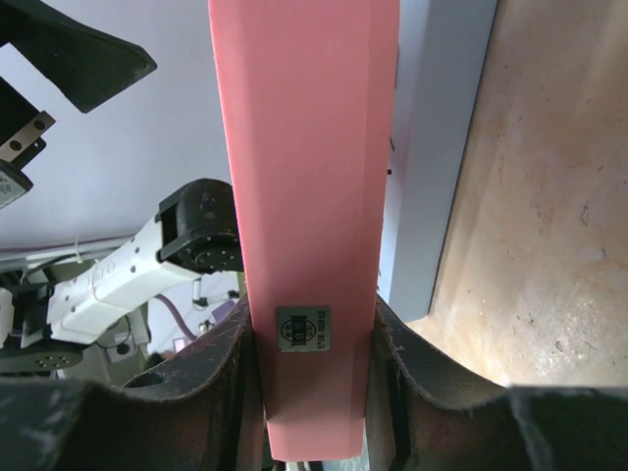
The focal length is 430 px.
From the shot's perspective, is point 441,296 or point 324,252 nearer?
point 324,252

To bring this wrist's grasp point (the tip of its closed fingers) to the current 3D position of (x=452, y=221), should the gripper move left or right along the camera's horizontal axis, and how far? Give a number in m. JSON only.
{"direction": "right", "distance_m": 0.061}

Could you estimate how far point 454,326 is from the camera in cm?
20.4

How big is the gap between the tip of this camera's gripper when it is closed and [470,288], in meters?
0.076

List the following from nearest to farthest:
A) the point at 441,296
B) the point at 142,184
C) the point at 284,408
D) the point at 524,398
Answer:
the point at 524,398, the point at 284,408, the point at 441,296, the point at 142,184

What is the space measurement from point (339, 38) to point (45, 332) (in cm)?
53.3

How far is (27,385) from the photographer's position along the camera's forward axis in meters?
0.035

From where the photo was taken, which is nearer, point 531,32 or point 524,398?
point 524,398

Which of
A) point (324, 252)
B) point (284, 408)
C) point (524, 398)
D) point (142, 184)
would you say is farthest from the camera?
point (142, 184)

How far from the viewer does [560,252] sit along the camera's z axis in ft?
0.422

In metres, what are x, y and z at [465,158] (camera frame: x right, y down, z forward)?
(0.062, -0.032, 0.172)

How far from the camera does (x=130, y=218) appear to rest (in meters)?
0.768

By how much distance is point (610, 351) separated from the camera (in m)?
0.115

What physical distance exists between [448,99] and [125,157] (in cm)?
64.5

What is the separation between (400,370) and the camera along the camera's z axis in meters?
0.080

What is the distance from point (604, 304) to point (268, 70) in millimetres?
111

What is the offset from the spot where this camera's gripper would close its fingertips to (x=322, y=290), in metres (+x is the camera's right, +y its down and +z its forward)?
(0.000, -0.009, -0.057)

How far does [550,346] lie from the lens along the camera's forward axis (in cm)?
13.9

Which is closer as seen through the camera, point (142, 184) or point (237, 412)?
point (237, 412)

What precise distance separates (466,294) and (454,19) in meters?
0.113

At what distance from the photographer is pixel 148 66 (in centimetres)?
22.7

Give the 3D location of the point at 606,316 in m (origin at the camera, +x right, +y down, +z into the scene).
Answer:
(0.083, 0.023, 0.115)

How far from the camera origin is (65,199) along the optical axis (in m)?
0.710

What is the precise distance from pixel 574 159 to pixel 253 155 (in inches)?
3.76

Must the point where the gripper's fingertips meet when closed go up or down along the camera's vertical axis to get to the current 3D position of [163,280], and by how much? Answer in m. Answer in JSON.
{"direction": "down", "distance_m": 0.024}

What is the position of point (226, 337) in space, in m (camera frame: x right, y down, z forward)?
(-0.020, 0.024, 0.099)
